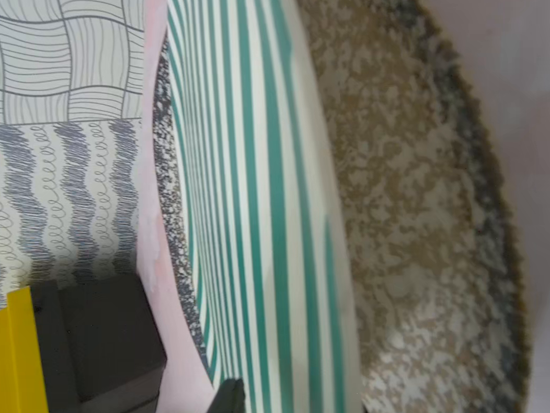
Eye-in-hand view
Input: The speckled plate near (444, 348) is the target. How far do I shift sideways and vertically to align, in millimetres? Format: JSON Positive means right and down.
Output: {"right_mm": 49, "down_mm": -1}
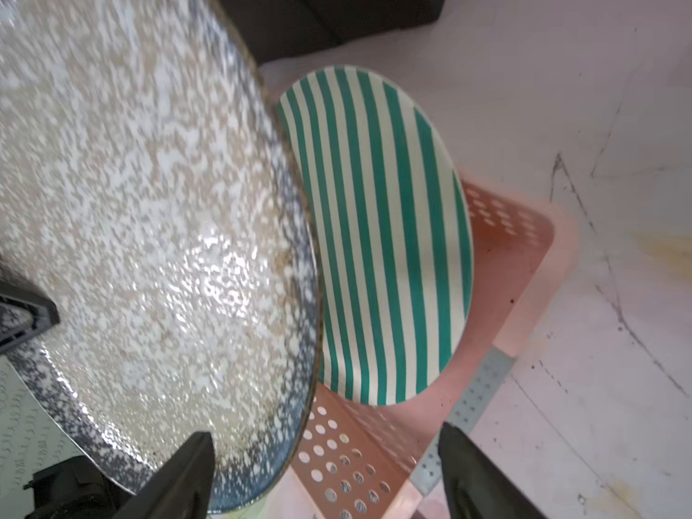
Input: The green-and-white striped plate near (383, 187) is the target. How far do I shift sideways and vertically to align, in millimetres? Format: JSON Use signs: + is right and down.
Output: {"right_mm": 40, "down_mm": -40}
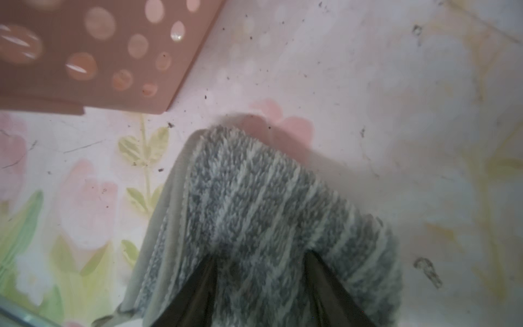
Input: The fluffy grey cloth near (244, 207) is the target. How far do I shift sideways and vertically to align, in millimetres? Format: JSON Use signs: + is right and down.
Output: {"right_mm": -8, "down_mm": -30}
